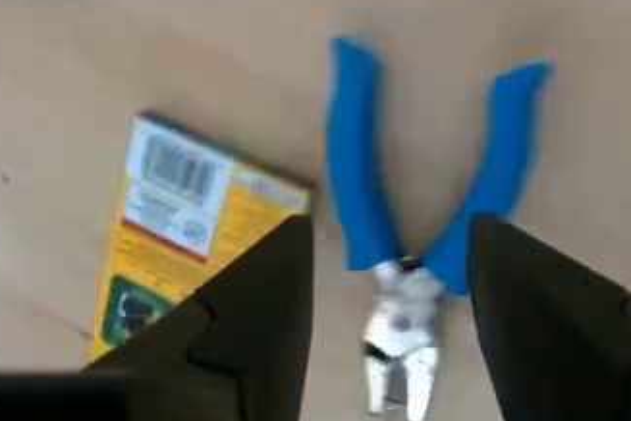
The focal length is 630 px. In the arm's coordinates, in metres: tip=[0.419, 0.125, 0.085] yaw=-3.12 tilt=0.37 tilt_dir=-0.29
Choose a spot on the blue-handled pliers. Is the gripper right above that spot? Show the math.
Blue-handled pliers: at (359, 188)
Spot straight below the gripper: (478, 124)
Error right in the image ≈ -0.035 m
Error up in the image ≈ -0.021 m
Image right, in the arm's axes = (cos(yaw), sin(yaw)) = (cos(-3.12), sin(-3.12)) = (-1.000, -0.022)
Image up, in the arm's axes = (-sin(yaw), cos(yaw)) = (0.022, -1.000)
Move = error right * image right + error up * image up = -0.035 * (-1.000, -0.022) + (-0.021) * (0.022, -1.000) = (0.035, 0.022) m
Target = tip + move = (0.419, 0.125) + (0.035, 0.022) = (0.454, 0.147) m
Length of the move = sqrt(0.035^2 + 0.022^2) = 0.041 m
Lined up (within 0.02 m)? 0.041 >= 0.02, so no
